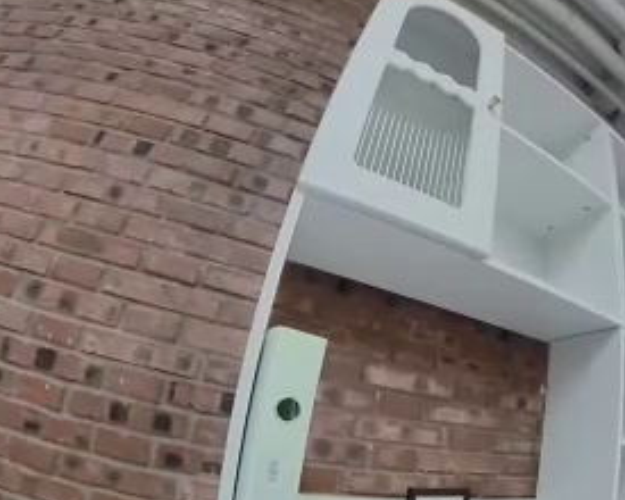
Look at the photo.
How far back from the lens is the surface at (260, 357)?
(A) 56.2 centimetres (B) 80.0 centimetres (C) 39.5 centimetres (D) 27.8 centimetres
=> C
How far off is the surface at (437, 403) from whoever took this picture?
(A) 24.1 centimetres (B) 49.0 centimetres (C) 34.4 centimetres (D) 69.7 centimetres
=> D
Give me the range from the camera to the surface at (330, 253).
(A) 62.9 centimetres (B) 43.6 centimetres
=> A
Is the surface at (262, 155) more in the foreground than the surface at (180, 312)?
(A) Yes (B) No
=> B
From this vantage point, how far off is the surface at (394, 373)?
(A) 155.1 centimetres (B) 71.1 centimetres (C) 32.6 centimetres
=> B
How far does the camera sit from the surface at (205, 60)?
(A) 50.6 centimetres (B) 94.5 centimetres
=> B
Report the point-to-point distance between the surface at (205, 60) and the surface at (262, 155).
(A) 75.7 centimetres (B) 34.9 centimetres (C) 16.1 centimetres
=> B
